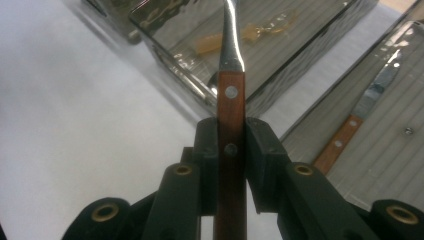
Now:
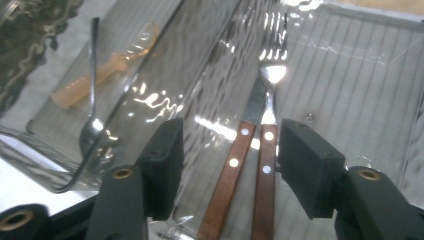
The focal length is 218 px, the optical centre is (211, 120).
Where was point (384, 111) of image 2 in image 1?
out of view
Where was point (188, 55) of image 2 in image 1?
[325, 46]
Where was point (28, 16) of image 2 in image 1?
out of view
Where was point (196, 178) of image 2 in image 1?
[296, 145]
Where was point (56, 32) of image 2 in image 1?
out of view
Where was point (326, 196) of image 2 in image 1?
on the gripper
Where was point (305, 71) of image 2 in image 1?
[415, 93]
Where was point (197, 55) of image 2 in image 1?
[326, 48]
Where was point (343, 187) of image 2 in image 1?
on the gripper
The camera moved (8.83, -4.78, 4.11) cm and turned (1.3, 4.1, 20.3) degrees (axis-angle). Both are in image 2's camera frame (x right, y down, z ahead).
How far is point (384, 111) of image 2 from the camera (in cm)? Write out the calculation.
Match in image 1: out of view, so can't triangulate
Depth: about 17.8 cm
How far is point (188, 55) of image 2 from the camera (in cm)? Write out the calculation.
Match in image 1: (325, 46)
Lens distortion: small
Without the rotation = (325, 46) rotated by (-1.3, -4.1, -20.3) degrees = (275, 23)
Disparity in x = 275 - 188 = 87 px
Pixels from centre = 275 - 211 = 64 px
Depth = (focal length * move right - pixels from centre * move ahead) / disparity = (218 * 8.83 - 64 * 4.11) / 87 = (1924.94 - 263.04) / 87 = 1661.9 / 87 = 19.1 cm
